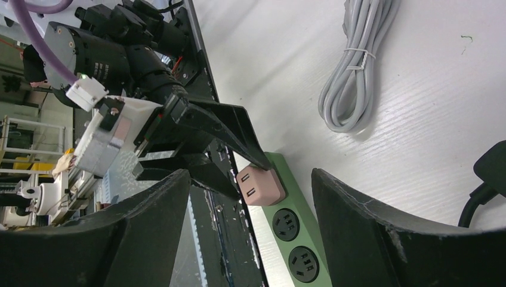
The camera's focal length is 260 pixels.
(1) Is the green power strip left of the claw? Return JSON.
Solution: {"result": false}
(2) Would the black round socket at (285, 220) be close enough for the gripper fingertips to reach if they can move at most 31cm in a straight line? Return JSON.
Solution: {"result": true}
